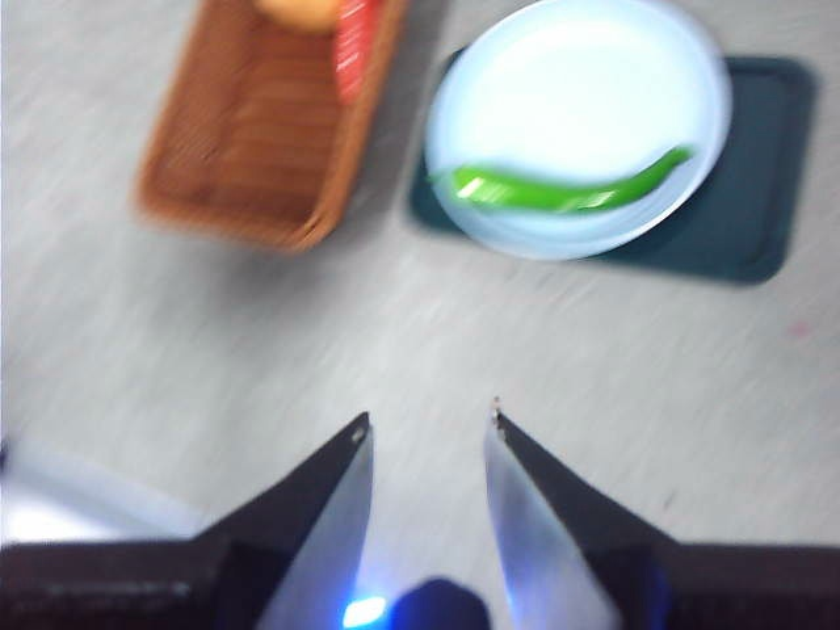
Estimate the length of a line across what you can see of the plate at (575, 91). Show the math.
True size ≈ 20.3 cm
Opposite edges: (427, 129), (727, 129)
Size in the image = 727 − 427 = 300 px
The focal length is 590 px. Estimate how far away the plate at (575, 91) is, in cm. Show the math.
Distance from the camera = focal length × true size ÷ size in the image = 590 × 20.3 ÷ 300 = 39.9 cm
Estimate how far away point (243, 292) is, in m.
0.51
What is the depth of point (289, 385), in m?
0.47
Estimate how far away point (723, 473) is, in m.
0.36
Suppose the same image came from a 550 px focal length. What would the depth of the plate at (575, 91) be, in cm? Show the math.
Distance from the camera = focal length × true size ÷ size in the image = 550 × 20.3 ÷ 300 = 37.2 cm
